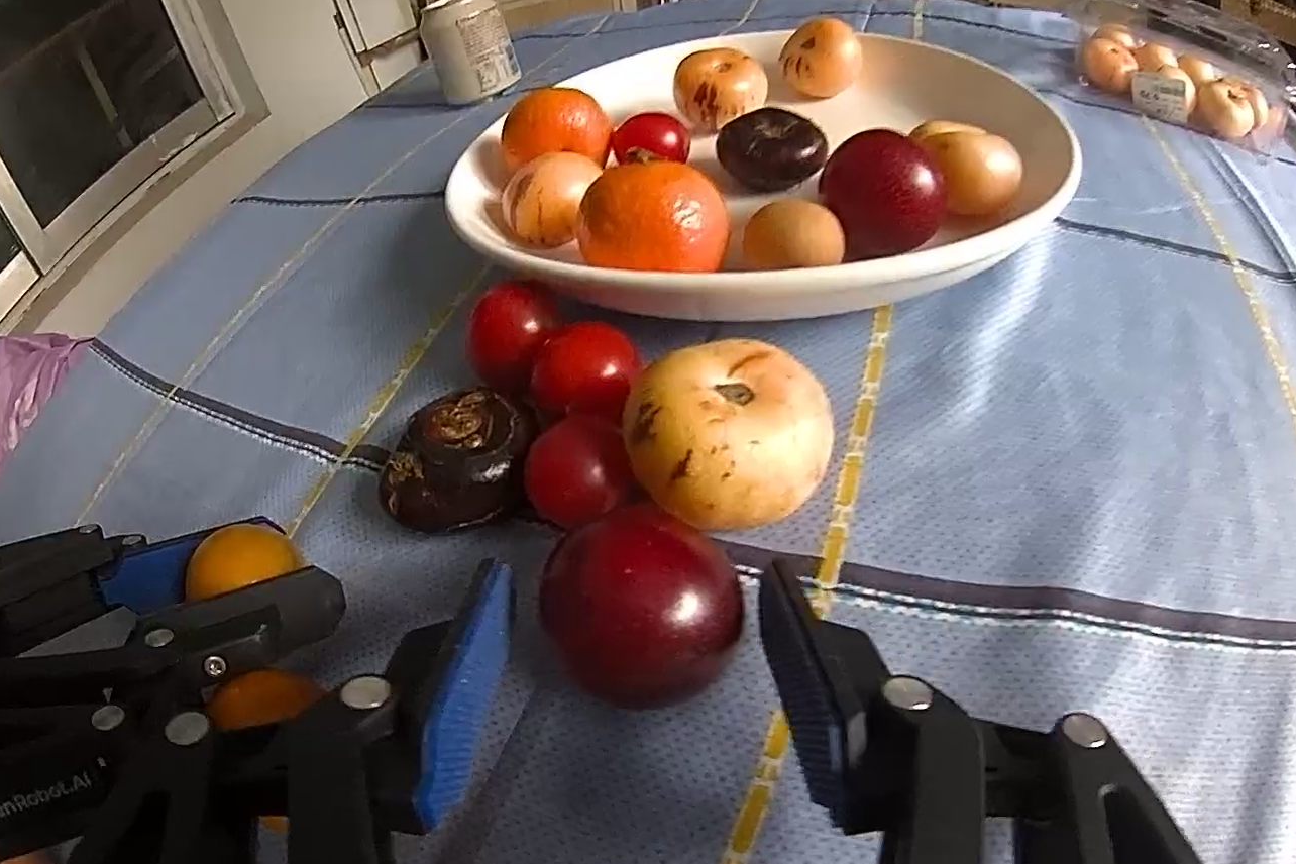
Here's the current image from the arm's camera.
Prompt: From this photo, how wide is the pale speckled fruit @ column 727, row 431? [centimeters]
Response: 4.5 centimeters.

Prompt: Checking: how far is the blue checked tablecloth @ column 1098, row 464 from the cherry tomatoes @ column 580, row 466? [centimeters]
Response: 13.5 centimeters.

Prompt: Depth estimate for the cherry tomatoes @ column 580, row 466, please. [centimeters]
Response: 14.1 centimeters.

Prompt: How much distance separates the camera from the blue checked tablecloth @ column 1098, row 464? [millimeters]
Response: 129 millimeters.

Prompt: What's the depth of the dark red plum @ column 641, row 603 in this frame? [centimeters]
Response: 10.4 centimeters.

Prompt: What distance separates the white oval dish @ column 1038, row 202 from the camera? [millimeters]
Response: 155 millimeters.

